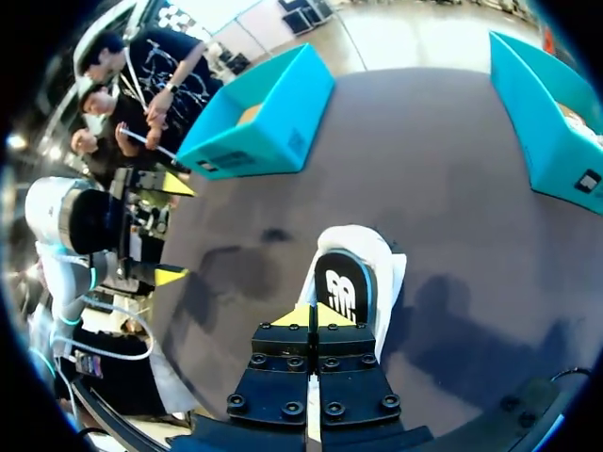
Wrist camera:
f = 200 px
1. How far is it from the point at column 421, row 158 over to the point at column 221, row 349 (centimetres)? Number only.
51.3
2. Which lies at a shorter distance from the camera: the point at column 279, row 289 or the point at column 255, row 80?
point at column 279, row 289
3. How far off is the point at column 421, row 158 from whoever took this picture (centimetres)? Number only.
25.7
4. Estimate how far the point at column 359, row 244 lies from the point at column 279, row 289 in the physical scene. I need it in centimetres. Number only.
19.4
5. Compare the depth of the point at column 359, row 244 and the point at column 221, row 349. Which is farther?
point at column 221, row 349
